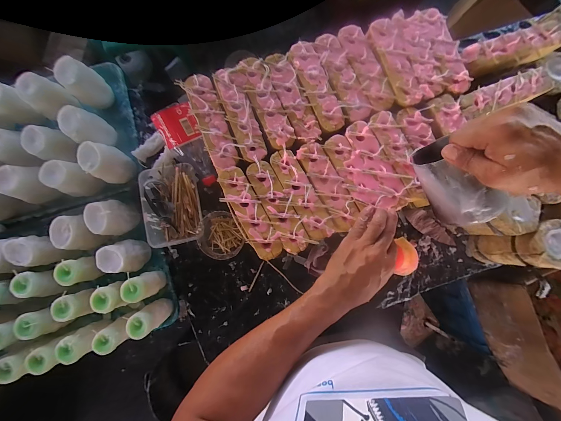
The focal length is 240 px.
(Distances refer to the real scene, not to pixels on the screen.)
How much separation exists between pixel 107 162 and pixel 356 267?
54.9 centimetres

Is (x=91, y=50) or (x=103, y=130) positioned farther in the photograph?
(x=91, y=50)

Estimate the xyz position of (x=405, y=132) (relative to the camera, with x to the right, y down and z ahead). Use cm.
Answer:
(21.8, -13.6, 41.2)

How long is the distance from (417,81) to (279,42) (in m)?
1.340

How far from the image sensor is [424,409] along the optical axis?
23.2cm

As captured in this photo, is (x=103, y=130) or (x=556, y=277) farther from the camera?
(x=556, y=277)

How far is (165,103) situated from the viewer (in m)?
0.728

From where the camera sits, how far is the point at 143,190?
510mm

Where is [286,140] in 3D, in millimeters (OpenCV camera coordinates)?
(10, -117, 398)

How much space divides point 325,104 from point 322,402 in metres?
0.415

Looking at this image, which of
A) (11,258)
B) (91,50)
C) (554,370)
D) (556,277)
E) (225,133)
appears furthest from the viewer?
(91,50)

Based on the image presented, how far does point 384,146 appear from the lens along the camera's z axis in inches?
15.99

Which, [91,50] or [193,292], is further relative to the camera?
[91,50]

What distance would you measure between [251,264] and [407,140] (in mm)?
421

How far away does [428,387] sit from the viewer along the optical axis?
9.86 inches

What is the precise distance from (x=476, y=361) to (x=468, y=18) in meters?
1.723

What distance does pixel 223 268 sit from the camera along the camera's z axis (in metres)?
0.577

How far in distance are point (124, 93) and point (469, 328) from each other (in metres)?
1.405

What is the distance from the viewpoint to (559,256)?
17.66 inches

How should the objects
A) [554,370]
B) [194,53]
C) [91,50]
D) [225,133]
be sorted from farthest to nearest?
1. [194,53]
2. [91,50]
3. [554,370]
4. [225,133]

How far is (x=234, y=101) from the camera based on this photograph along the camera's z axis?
0.394 meters

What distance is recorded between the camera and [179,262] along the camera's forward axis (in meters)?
0.572

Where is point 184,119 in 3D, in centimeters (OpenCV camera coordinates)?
(-19.9, -18.7, 49.0)
